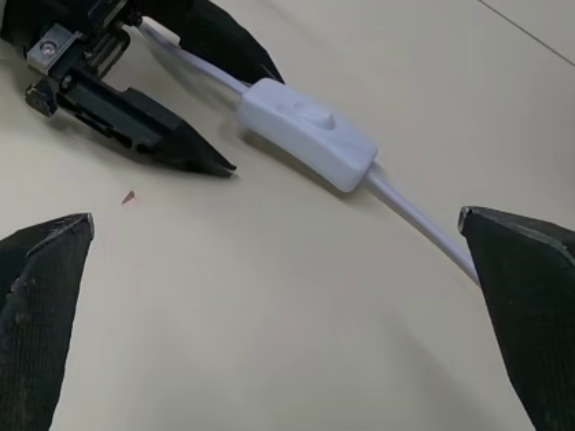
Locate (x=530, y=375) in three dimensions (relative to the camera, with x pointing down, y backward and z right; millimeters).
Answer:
(24, -86, 36)

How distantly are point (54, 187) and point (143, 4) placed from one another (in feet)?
0.29

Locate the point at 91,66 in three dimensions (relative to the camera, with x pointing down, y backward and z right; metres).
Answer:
(-0.059, -0.203, -0.077)

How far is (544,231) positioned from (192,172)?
0.15m

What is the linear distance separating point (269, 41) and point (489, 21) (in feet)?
0.41

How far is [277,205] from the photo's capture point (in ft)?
0.72

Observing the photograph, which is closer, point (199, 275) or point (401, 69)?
point (199, 275)

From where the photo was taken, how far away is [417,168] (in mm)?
239

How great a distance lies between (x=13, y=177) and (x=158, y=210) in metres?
0.06

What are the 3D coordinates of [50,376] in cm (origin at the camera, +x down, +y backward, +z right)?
(2.4, -7.8, -3.5)

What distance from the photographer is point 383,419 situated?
17.6cm

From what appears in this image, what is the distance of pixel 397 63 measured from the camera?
0.27 m

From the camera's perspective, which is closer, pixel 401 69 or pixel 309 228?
pixel 309 228

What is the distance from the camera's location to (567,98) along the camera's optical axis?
27.9 cm

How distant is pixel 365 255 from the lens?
212 mm

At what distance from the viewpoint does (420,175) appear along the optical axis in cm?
23.7

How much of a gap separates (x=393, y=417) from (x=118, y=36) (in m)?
0.18

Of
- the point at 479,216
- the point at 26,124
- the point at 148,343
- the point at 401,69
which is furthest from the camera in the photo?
the point at 401,69

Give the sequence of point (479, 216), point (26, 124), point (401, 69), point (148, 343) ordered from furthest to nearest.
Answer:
point (401, 69)
point (26, 124)
point (148, 343)
point (479, 216)

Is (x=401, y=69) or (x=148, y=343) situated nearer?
(x=148, y=343)

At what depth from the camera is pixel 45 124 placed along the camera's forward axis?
0.724ft

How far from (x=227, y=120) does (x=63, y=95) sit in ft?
0.23

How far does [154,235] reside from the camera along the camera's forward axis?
202mm
